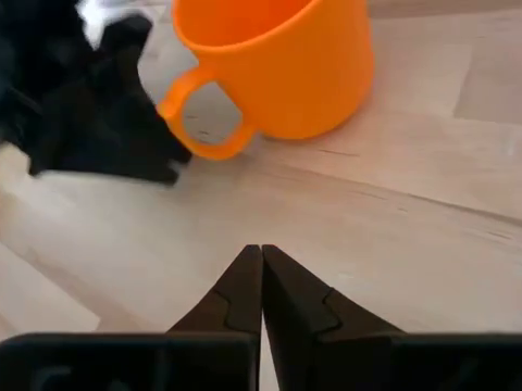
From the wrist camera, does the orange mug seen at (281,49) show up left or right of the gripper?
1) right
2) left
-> 1
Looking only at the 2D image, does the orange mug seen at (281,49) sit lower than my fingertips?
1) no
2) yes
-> 1
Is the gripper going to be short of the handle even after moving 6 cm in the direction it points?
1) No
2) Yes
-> 2
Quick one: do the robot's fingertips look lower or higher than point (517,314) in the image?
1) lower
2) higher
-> 2
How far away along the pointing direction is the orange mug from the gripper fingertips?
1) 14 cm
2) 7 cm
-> 2
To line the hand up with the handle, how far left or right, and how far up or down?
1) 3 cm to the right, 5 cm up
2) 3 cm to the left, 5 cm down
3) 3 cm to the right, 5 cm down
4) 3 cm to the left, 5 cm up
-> 4
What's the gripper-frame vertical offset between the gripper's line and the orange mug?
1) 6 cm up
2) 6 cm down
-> 1
